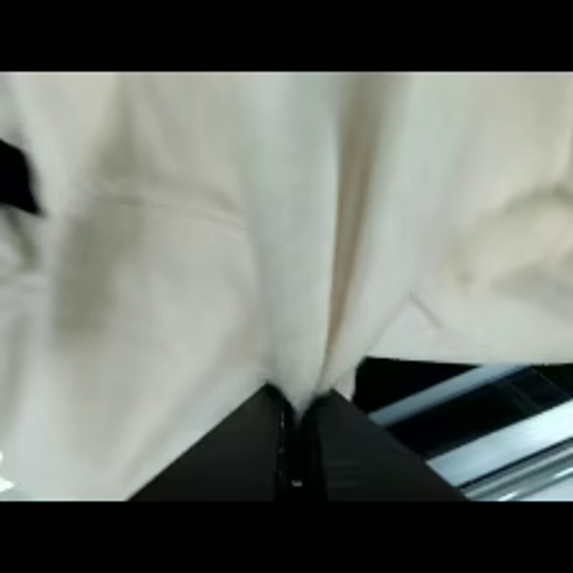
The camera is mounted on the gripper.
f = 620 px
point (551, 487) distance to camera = 38.4 centimetres
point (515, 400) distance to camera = 37.7 centimetres
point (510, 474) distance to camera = 38.7 centimetres
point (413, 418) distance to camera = 37.2 centimetres
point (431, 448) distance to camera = 37.9 centimetres
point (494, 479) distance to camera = 38.7 centimetres
